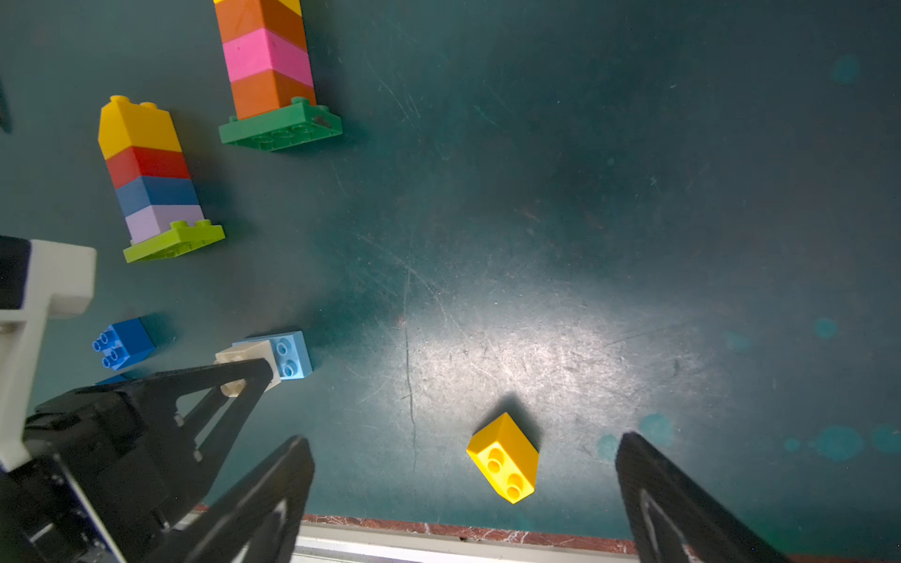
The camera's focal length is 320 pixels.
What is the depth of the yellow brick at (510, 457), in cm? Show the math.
Real span ~ 3.3 cm
Edges: (485, 477), (530, 443)
Span in the image = sqrt((530 - 485)**2 + (477 - 443)**2) = 56 px
Depth = focal length * real span / span in the image = 320 * 3.3 / 56 = 18.9 cm
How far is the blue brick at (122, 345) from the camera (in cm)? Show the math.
Real span ~ 3.7 cm
Edges: (112, 325), (133, 364)
Span in the image = sqrt((133 - 112)**2 + (364 - 325)**2) = 44 px
Depth = focal length * real span / span in the image = 320 * 3.7 / 44 = 26.9 cm
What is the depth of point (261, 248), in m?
0.239
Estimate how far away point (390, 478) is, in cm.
23.9
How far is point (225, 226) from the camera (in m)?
0.247
